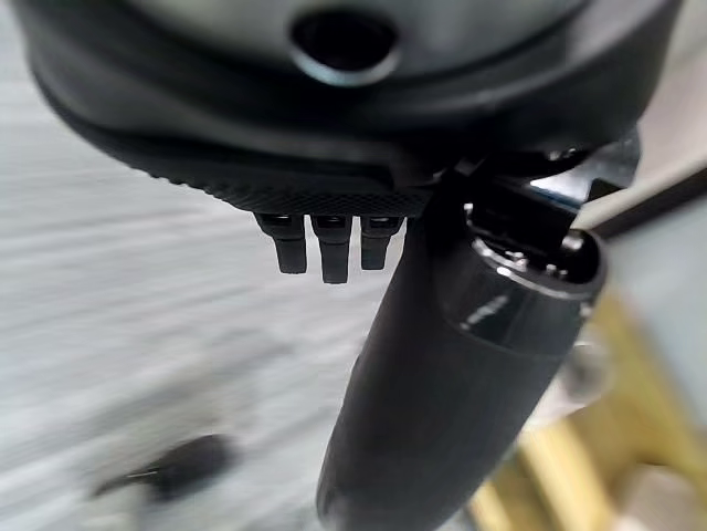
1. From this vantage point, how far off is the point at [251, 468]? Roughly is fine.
Approx. 50cm.
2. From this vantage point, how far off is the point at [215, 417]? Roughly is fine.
Approx. 50cm.
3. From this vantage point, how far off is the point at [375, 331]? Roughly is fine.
Approx. 8cm.
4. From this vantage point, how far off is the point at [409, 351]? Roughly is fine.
Approx. 6cm.
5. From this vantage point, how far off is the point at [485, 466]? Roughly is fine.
Approx. 7cm.
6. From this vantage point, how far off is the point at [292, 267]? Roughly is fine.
Approx. 18cm.
